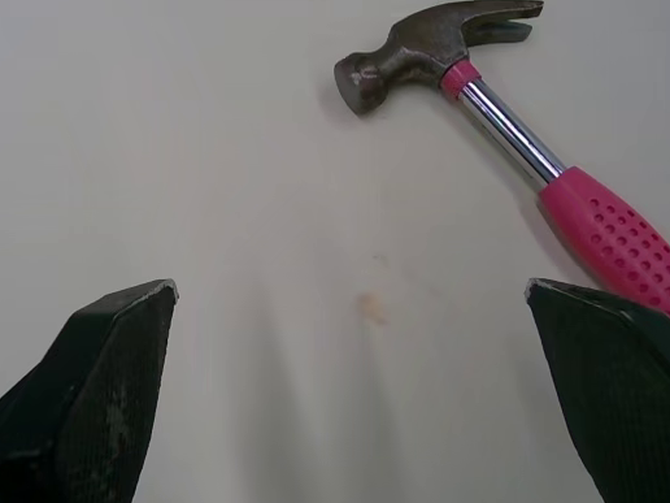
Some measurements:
Operator: Estimate the camera's range to the spot at pixel (56, 395).
Robot: 2.3 in
Operator: In this picture, how far from the camera is the spot at pixel (133, 459)?
Robot: 3.0 in
Operator: how far away is the spot at pixel (374, 498) from the hammer near (516, 141)
Robot: 4.7 in
Operator: Let me know the depth of the hammer near (516, 141).
Robot: 6.7 in
Operator: please estimate depth for the spot at pixel (66, 354)
Robot: 2.5 in
Operator: The spot at pixel (327, 312) is how far from the camera?
Robot: 6.4 in
